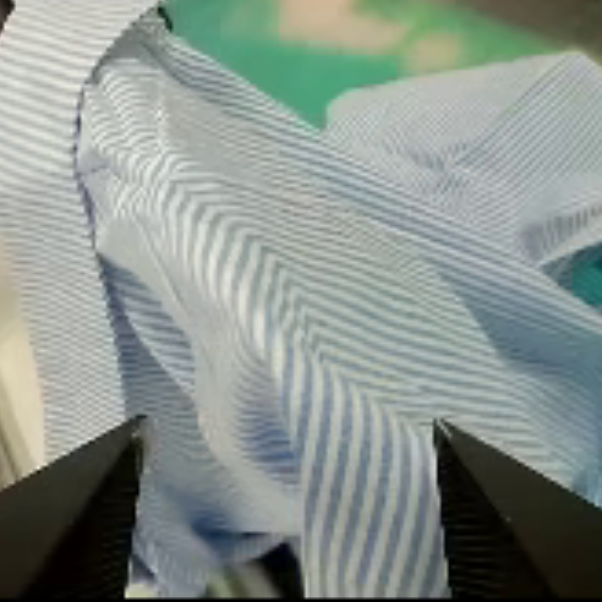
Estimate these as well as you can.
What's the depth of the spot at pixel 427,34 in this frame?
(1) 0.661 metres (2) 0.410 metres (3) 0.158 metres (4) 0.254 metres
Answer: 1
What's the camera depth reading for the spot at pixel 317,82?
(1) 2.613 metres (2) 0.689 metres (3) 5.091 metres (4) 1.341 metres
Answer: 2
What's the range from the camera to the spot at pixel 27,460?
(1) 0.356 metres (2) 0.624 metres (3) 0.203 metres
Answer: 2
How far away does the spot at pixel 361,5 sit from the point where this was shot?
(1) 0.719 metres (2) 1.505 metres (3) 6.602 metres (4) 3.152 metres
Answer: 1
